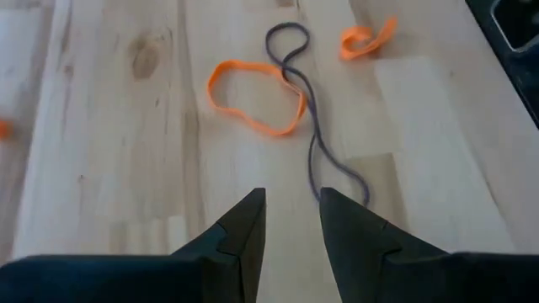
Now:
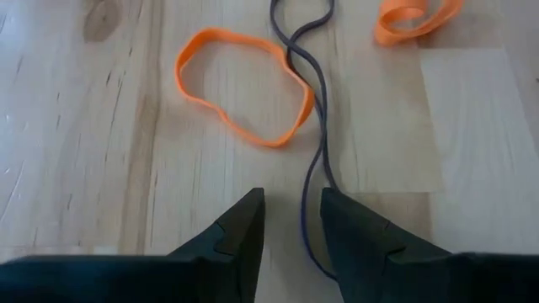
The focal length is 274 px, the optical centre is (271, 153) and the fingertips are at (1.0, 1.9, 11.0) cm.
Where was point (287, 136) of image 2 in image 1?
[292, 126]
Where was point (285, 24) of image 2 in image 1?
[277, 53]
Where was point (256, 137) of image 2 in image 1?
[271, 130]
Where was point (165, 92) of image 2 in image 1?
[200, 107]
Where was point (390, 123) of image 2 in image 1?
[359, 112]
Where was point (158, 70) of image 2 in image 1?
[193, 93]
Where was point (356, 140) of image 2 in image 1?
[339, 125]
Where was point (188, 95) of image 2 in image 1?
[217, 107]
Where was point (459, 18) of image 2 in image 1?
[395, 39]
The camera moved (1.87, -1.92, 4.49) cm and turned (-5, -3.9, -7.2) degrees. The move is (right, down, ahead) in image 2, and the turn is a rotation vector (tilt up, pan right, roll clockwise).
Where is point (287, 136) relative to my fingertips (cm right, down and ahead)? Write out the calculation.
In image 1: (292, 126)
Lens distortion: small
With the camera's turn undone = (292, 126) rotated by (5, 3.9, 7.2) degrees = (316, 105)
Parallax in y = 105 - 136 = -31 px
Pixels from centre = 105 - 153 = -48 px
Depth = (focal length * move down - pixels from centre * move ahead) / parallax = (274 * (-1.92) - (-48) * 4.49) / (-31) = (-526.08 - (-215.52)) / (-31) = -310.56 / (-31) = 10.0 cm
Right of the camera = (x - centre x) * depth / focal length = (287 - 271) * 10.0 / 274 = 0.6 cm
Down from the camera = (y - centre y) * depth / focal length = (136 - 153) * 10.0 / 274 = -0.6 cm
Offset = (right, down, depth) - fingertips = (0.6, -0.6, 10.0) - (1.0, 1.9, 11.0) = (-0.4, -2.5, -1.0) cm
Would the fingertips close on that exact spot? no
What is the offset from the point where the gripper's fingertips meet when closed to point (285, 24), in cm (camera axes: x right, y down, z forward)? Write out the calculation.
In image 1: (277, 53)
Lens distortion: small
With the camera's turn undone = (277, 53) rotated by (5, 3.9, 7.2) degrees = (311, 27)
Parallax in x = 311 - 285 = 26 px
Pixels from centre = 311 - 271 = 40 px
Depth = (focal length * move right - pixels from centre * move ahead) / parallax = (274 * 1.87 - 40 * 4.49) / 26 = (512.38 - 179.6) / 26 = 332.78 / 26 = 12.8 cm
Right of the camera = (x - centre x) * depth / focal length = (285 - 271) * 12.8 / 274 = 0.7 cm
Down from the camera = (y - centre y) * depth / focal length = (24 - 153) * 12.8 / 274 = -6.0 cm
Offset = (right, down, depth) - fingertips = (0.7, -6.0, 12.8) - (1.0, 1.9, 11.0) = (-0.3, -7.9, 1.8) cm
Would the fingertips close on that exact spot? no
